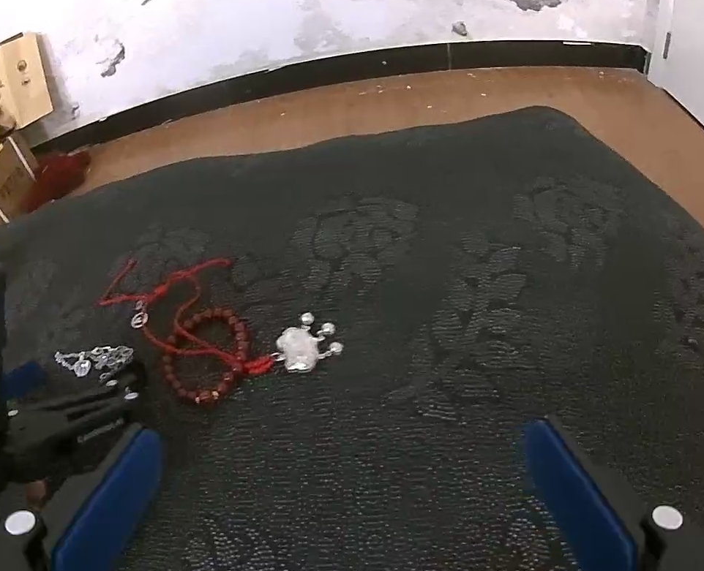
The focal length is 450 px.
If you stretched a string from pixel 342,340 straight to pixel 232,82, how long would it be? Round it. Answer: About 57 inches, straight-line.
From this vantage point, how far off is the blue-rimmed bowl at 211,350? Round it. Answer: I don't see the blue-rimmed bowl anywhere in the frame.
